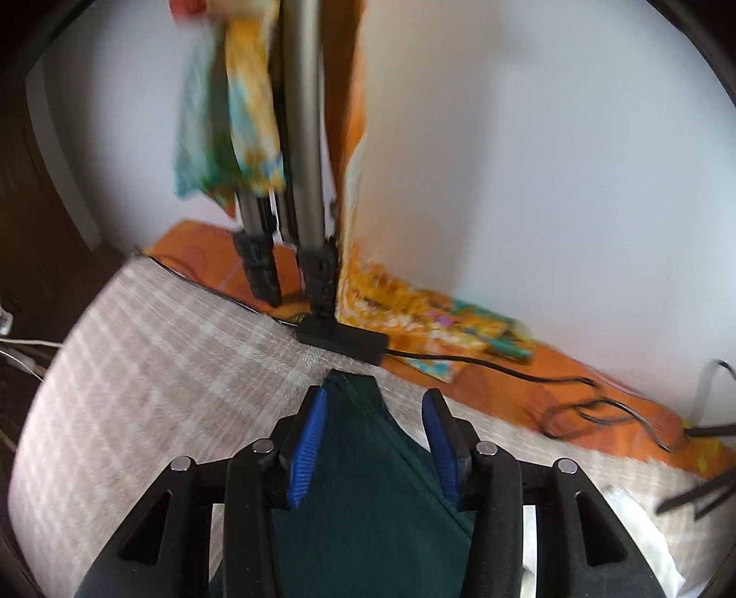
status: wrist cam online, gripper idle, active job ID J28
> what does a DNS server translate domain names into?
IP addresses
> Estimate how far the spot at (474, 369) lies from the orange sheet near (506, 382) in the physical scene. Give it in centimetres. Roughly is fine. Reply in plain English.
Straight-line distance, the orange sheet near (506, 382) to the spot at (474, 369): 3 centimetres.
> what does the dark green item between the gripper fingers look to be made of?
Fabric
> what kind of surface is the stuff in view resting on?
It's resting on a light plaid cloth that looks like a bed cover, up against a pale wall.
> Would you say the spot at (292, 428) or the spot at (281, 500) is farther from the camera? Use a full sentence.
Given the spot at (292, 428) and the spot at (281, 500), the farther one from the lens is the spot at (292, 428).
> Looking at this photo, is the dark green garment near (368, 483) farther from the camera than the spot at (474, 369)?
no
> What's the range from the camera to the orange sheet near (506, 382) in centimetres? Roughly is fine. Use a full sentence.
The camera sees the orange sheet near (506, 382) at a depth of 19 centimetres.
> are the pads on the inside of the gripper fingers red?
No, the pads on the inside of the fingers are blue.
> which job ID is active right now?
The active job ID is J28.
